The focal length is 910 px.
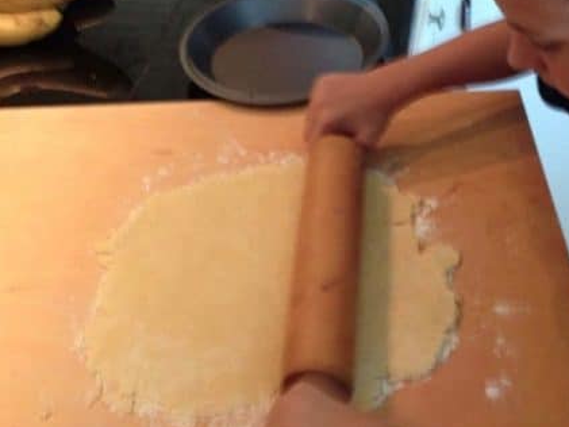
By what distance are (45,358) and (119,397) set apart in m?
0.09

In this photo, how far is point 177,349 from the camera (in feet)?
2.68

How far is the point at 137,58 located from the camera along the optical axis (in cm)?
118

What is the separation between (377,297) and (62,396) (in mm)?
289

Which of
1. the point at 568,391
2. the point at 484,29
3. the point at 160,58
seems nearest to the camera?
the point at 568,391

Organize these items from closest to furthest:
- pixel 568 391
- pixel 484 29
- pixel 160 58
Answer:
pixel 568 391 → pixel 484 29 → pixel 160 58

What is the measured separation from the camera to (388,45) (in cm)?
110

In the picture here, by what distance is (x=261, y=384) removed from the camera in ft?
2.56

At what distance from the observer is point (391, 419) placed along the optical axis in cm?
74

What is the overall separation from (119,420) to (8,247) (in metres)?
0.26

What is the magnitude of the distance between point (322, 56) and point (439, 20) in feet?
1.19

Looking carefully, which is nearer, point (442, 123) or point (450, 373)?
point (450, 373)

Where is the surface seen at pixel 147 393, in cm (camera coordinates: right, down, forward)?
(-12, 15, 79)

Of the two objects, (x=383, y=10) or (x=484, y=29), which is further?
(x=383, y=10)

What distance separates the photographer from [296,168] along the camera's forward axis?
0.98 m

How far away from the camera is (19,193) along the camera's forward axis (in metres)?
1.00

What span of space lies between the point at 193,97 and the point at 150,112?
6 cm

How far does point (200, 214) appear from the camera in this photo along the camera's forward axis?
0.94 metres

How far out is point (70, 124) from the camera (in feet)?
3.51

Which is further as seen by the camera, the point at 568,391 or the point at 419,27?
the point at 419,27

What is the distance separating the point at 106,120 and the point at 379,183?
338 mm

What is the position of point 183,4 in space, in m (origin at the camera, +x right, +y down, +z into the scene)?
(-0.14, -0.29, 1.26)

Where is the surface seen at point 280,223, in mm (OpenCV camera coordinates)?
(-4, 10, 921)
